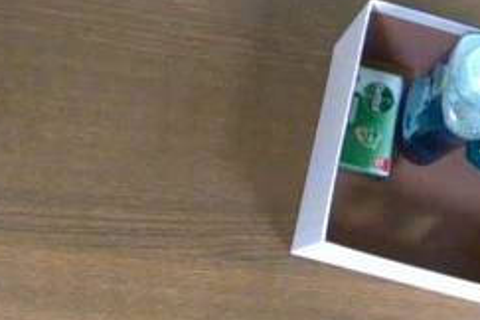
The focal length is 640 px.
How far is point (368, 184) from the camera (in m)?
0.55
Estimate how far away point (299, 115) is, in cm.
55.4
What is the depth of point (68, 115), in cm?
52.9
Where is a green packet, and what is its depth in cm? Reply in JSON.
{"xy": [376, 91], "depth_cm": 53.5}
